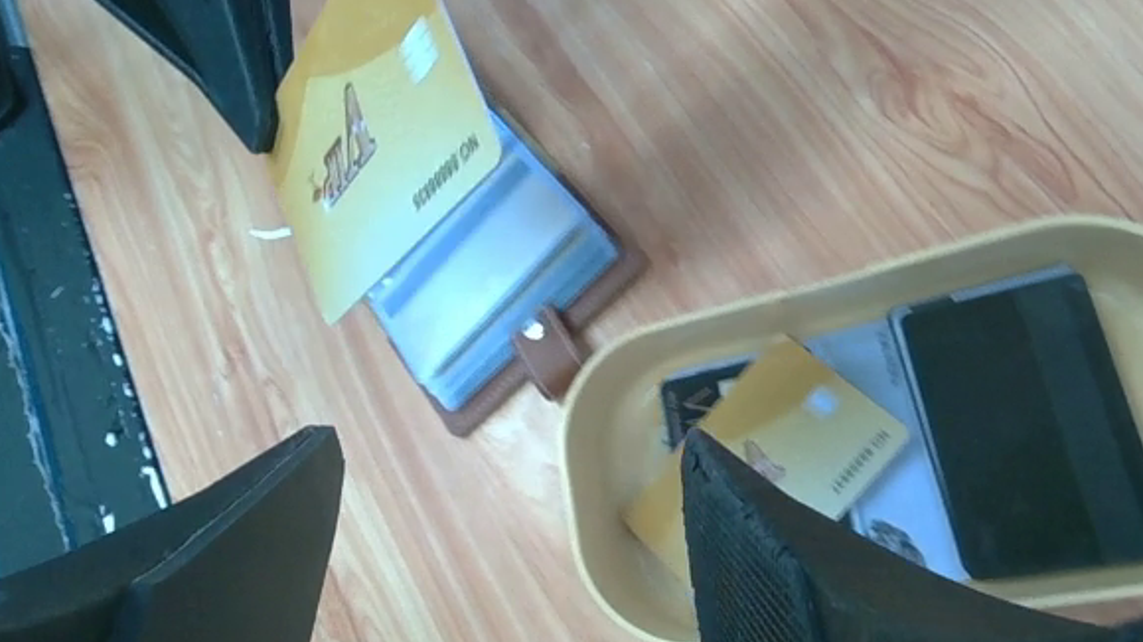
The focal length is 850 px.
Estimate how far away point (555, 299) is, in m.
0.330
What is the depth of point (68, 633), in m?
0.065
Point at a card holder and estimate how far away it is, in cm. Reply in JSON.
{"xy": [510, 275], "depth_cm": 33.1}
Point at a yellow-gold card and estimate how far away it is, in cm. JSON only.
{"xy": [387, 151], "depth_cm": 16.8}
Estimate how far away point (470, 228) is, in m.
0.352
